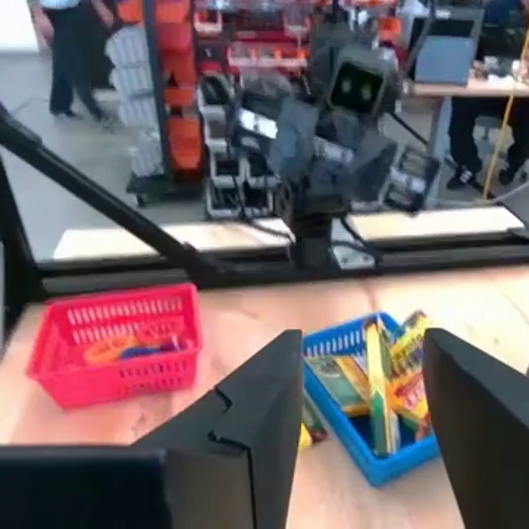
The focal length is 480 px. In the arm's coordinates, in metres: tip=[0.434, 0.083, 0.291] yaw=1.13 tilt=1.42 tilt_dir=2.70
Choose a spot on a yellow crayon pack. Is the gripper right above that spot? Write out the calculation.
Yellow crayon pack: pixel (387, 435)
Going straight down, the gripper lands: below the picture
Error right in the picture ≈ 0.041 m
Error up in the picture ≈ 0.166 m
Picture right, in the arm's axes = (cos(yaw), sin(yaw)) = (cos(1.13), sin(1.13)) = (0.427, 0.904)
Picture up, in the arm's axes = (-sin(yaw), cos(yaw)) = (-0.904, 0.427)
Move = error right * picture right + error up * picture up = 0.041 * (0.427, 0.904) + 0.166 * (-0.904, 0.427) = (-0.133, 0.108) m
New position = tip + move = (0.434, 0.083) + (-0.133, 0.108) = (0.301, 0.191) m
Distance to move = sqrt((-0.133)^2 + 0.108^2) = 0.171 m
Lined up (within 0.02 m)? 0.171 >= 0.02, so no
